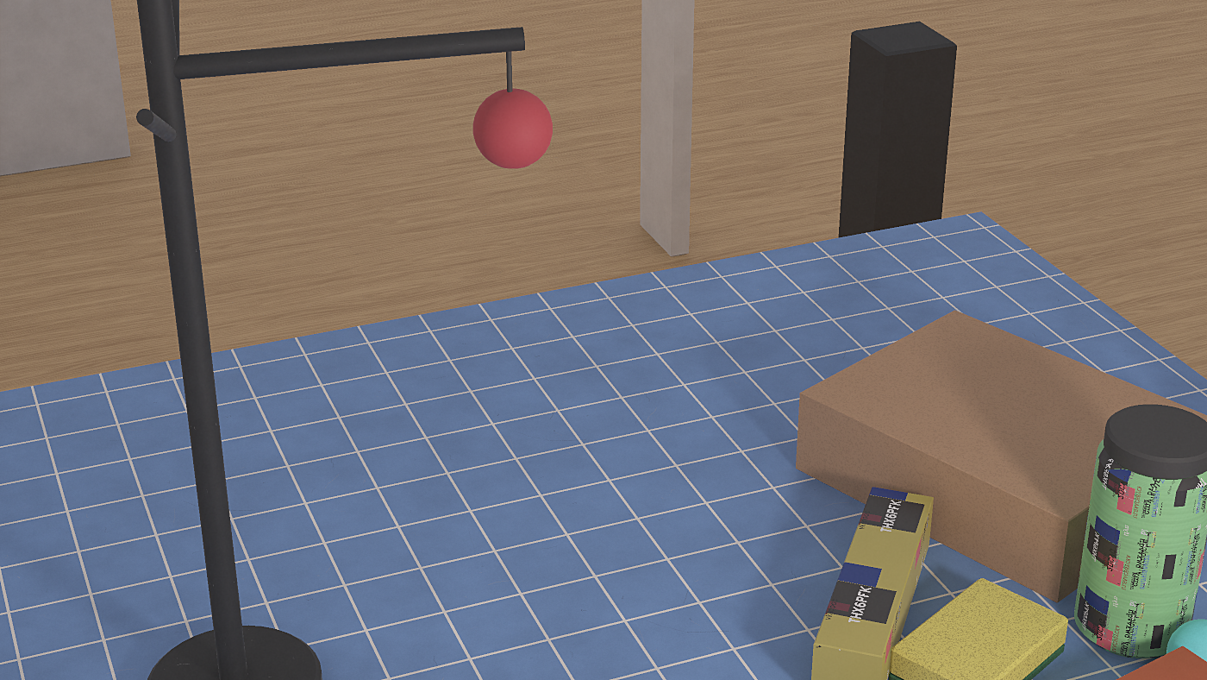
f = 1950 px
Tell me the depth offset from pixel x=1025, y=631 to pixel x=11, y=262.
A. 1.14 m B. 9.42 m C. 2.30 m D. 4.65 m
C. 2.30 m
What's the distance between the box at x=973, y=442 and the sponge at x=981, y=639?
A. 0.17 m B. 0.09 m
A. 0.17 m
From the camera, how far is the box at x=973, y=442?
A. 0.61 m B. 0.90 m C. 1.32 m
C. 1.32 m
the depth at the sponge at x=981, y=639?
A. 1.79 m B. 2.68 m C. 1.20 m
C. 1.20 m
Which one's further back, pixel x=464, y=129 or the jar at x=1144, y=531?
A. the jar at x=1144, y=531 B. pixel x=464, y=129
B. pixel x=464, y=129
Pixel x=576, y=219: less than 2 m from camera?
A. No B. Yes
A. No
